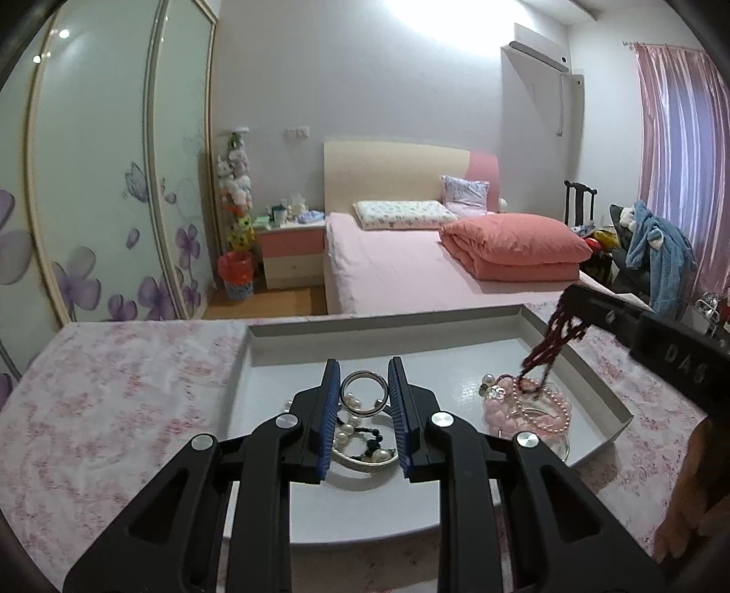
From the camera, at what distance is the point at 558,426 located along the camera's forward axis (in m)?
0.178

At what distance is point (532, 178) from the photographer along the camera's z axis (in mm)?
2241

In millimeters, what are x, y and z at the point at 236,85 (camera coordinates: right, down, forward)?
(-965, -1598, 1519)

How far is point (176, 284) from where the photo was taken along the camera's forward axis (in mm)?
1316

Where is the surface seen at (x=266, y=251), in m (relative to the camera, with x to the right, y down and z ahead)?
(-0.673, -0.310, 1.853)

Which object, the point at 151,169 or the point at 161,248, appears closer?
the point at 151,169

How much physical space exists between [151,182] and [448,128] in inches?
84.31

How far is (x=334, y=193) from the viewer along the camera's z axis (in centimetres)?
200.4

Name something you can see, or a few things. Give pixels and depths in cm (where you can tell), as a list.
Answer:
- sliding wardrobe [91,183]
- silver bangle [363,373]
- pearl-and-black-bead strand [361,434]
- shallow grey tray [612,402]
- pink bed [411,274]: 121.5 cm
- dark red bead string [555,338]

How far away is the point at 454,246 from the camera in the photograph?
1434 mm

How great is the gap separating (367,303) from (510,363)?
75.2 centimetres

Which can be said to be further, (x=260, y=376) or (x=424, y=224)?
(x=424, y=224)

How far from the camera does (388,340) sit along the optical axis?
0.965ft

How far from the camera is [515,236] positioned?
3.628 ft

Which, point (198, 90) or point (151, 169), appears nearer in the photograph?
point (151, 169)

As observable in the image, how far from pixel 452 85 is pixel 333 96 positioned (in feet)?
3.286

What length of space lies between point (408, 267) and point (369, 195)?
39.73 inches

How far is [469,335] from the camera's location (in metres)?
0.307
